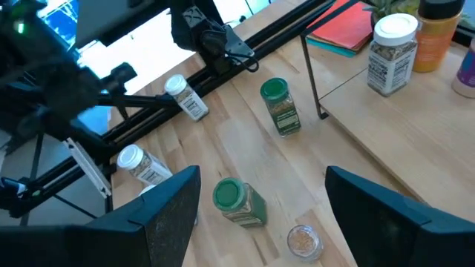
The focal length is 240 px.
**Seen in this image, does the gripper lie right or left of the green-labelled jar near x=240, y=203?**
right

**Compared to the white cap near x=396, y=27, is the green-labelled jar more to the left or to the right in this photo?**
left

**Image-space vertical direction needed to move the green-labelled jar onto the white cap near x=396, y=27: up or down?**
up

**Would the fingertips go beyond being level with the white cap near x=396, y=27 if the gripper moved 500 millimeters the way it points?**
Yes

